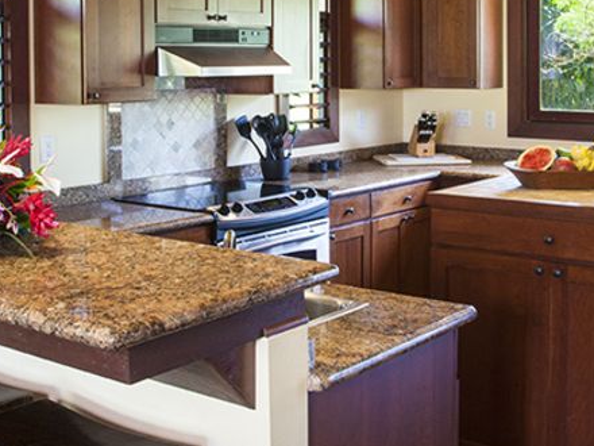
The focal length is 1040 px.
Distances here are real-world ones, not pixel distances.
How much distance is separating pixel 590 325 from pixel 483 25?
2852mm

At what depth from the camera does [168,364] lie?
182cm

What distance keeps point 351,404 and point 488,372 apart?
1.63 metres

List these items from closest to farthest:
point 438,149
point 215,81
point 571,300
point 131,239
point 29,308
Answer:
point 29,308 < point 131,239 < point 571,300 < point 215,81 < point 438,149

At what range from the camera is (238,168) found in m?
5.45

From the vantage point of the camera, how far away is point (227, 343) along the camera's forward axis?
6.28 feet

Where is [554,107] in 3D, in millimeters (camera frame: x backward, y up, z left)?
(-6189, 697, -1554)

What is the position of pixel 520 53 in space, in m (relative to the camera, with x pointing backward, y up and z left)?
(-6.20, 1.03, -1.36)

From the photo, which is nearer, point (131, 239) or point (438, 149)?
point (131, 239)

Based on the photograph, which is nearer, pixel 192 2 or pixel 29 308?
pixel 29 308

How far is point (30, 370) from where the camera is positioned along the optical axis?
8.48 feet

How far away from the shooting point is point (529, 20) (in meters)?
6.17

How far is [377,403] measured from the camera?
238 cm

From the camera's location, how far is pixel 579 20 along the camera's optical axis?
19.7 ft

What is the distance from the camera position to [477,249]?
381 cm

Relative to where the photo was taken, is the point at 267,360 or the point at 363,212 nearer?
the point at 267,360

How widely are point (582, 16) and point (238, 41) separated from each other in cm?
229

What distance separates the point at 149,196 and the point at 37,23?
0.93m

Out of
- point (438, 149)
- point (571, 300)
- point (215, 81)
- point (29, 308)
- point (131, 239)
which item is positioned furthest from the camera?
point (438, 149)

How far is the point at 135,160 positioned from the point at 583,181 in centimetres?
210

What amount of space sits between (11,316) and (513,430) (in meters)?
2.38

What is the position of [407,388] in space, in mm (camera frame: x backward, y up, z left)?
(-2492, -392, -263)

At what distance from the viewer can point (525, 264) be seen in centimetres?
369
